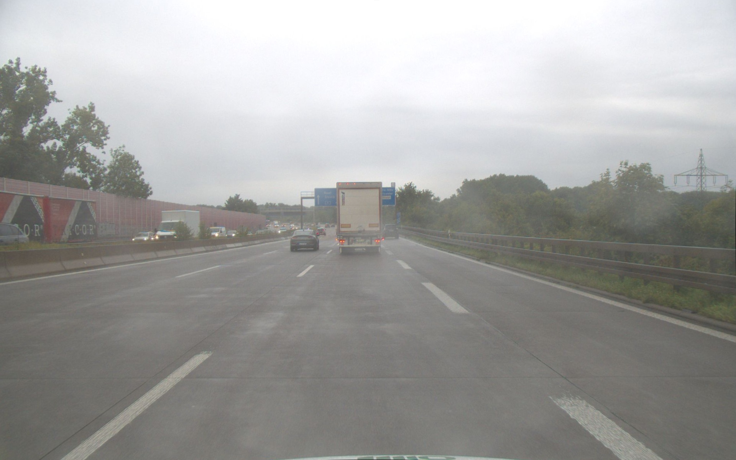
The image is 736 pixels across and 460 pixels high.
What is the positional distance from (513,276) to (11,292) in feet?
45.8

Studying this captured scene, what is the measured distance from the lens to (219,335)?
8.86 metres

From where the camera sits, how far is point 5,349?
306 inches

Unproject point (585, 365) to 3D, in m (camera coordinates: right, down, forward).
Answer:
(2.35, 1.48, 6.86)

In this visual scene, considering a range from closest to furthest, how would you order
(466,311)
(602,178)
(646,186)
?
1. (466,311)
2. (646,186)
3. (602,178)

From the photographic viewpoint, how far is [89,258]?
24652 millimetres

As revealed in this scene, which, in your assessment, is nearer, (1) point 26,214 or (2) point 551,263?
(2) point 551,263

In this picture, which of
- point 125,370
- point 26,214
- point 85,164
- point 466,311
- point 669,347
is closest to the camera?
point 125,370

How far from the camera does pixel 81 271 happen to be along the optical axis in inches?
875

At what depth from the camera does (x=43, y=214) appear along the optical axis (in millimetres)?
42743

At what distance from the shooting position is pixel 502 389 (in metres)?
5.86

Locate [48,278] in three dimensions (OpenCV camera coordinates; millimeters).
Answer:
(-10218, 1557, 19446)

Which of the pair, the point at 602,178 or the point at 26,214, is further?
the point at 26,214

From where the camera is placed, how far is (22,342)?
8.24 m

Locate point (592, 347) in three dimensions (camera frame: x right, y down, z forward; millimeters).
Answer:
(2823, 1489, 7988)

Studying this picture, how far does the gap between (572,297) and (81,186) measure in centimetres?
7733

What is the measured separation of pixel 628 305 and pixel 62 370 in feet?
33.0

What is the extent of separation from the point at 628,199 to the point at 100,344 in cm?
2195

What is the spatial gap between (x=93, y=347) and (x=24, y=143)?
63.3 metres

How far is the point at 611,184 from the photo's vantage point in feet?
89.3

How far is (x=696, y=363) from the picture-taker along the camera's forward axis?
7.12m

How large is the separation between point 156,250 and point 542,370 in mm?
29191

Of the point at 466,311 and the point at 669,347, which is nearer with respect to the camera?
the point at 669,347
